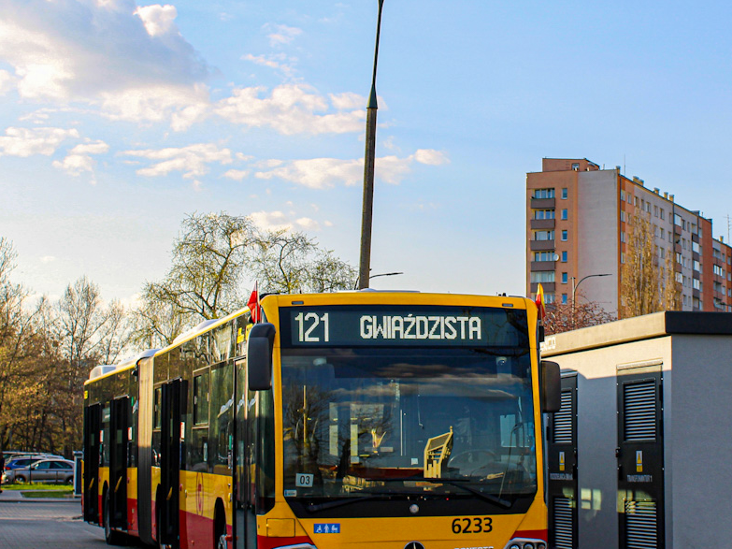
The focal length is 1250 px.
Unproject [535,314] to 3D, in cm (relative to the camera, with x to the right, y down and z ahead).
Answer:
(153, 36, 1126)

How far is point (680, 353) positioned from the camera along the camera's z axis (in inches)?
498

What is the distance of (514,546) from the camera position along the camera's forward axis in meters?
10.6

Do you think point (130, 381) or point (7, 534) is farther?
point (7, 534)

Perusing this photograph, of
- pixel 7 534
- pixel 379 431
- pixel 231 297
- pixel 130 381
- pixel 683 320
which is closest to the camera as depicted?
pixel 379 431

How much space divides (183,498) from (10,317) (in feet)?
166

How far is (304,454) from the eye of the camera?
10.4 m

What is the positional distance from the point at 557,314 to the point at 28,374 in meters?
26.7

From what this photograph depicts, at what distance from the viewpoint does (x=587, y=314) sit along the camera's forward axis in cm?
6297

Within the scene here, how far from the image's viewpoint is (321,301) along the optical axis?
10.9m

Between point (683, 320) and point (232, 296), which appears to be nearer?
point (683, 320)

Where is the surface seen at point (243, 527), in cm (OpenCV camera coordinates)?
(-110, 228, 1129)

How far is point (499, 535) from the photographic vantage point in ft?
34.6

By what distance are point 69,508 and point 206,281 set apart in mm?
19541

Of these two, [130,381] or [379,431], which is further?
[130,381]

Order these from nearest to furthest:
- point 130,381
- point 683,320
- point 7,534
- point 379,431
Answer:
point 379,431 → point 683,320 → point 130,381 → point 7,534

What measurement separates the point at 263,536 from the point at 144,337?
47293 millimetres

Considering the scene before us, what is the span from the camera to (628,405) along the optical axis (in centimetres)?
1362

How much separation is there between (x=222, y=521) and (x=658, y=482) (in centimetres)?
447

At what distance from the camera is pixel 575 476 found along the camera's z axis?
1487 cm

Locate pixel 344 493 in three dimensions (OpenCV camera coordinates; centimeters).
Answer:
(-18, 181, 1036)

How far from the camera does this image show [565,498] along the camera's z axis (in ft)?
49.5

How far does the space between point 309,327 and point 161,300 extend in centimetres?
4690
